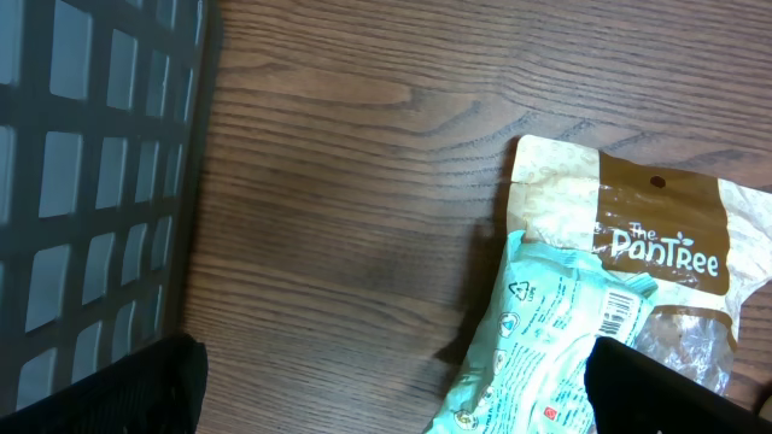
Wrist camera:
Q1. Left/right offset of the teal packet at 561,305 with respect to the end effector? Give it in cm.
A1. Right by 8.1 cm.

Q2. Left/right offset of the PanTree pouch at 671,223 with respect to the end effector? Give it in cm.
A2. Right by 14.4 cm.

Q3. Give me the depth of the PanTree pouch at 671,223. Give it in cm.
A3. 19.5 cm.

